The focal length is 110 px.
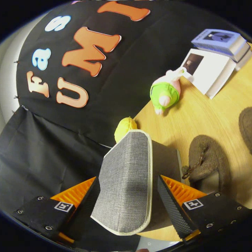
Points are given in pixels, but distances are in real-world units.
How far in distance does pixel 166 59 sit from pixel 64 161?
1202mm

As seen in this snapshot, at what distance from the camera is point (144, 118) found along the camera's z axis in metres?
0.667

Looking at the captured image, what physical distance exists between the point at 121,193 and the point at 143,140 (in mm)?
131

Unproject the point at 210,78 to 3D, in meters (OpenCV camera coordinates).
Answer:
(0.240, -0.161, 0.233)

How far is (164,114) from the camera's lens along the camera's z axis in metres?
0.489

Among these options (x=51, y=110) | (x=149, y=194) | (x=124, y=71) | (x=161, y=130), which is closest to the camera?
(x=149, y=194)

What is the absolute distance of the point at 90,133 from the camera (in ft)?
3.640

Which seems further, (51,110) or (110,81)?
(51,110)

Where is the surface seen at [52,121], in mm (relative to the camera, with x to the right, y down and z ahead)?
(-796, -67, 1066)

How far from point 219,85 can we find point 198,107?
0.381ft

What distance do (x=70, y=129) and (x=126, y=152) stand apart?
3.560 feet

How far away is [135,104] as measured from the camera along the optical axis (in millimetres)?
810

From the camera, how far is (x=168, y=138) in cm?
37.8

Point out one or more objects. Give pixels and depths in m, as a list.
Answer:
- white book (210, 71): 0.236 m
- wooden table (216, 111): 0.234 m
- yellow plush (125, 128): 0.588 m

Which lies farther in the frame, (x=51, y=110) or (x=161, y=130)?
(x=51, y=110)

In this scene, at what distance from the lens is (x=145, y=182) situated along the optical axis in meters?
0.175

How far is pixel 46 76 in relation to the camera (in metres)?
0.681

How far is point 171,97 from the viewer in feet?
1.183
